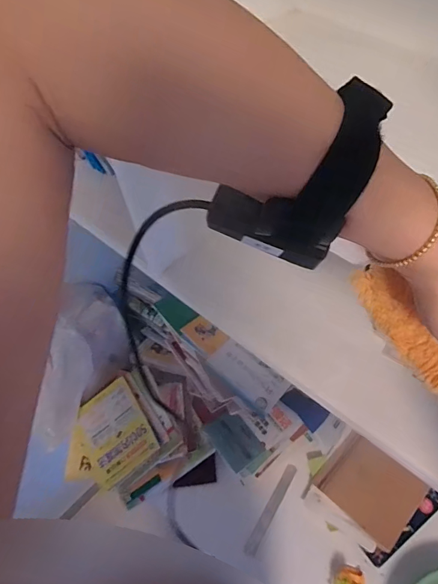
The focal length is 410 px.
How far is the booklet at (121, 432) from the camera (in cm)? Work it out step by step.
Endpoints: (94, 395), (132, 473)
Actual size ≈ 21.7 cm
Size in pixels = sqrt((132 - 94)^2 + (473 - 395)^2) = 87 px
Depth = focal length * actual size / size in pixels = 410 * 21.7 / 87 = 102.3 cm
